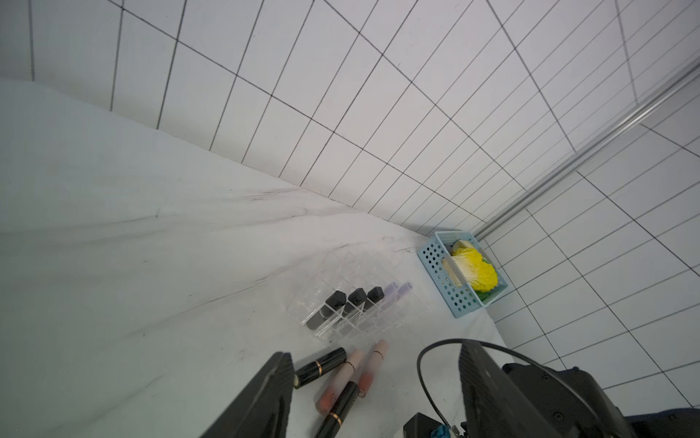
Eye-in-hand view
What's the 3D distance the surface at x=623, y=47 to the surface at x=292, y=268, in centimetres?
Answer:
I'd say 82.0 cm.
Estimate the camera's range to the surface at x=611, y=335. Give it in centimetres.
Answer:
60.7 cm from the camera.
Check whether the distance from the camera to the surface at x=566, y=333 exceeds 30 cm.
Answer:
yes
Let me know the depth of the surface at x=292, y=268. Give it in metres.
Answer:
0.398 m or so.
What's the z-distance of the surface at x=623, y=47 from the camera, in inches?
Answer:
It's roughly 21.2 in from the lens.
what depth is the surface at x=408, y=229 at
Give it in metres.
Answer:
Around 0.761 m.
